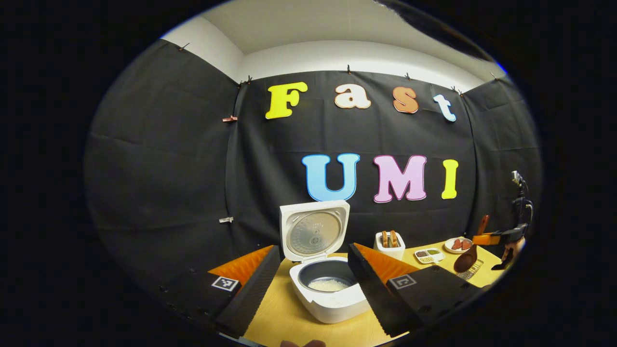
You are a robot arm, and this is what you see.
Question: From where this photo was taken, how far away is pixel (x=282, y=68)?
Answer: About 96.7cm

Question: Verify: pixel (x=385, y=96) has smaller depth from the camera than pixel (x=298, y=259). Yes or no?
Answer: No

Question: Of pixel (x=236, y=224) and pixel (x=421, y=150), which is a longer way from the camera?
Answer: Pixel (x=236, y=224)

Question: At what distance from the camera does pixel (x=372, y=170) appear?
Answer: About 83.7cm

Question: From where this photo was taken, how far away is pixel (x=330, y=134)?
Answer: About 88.1cm

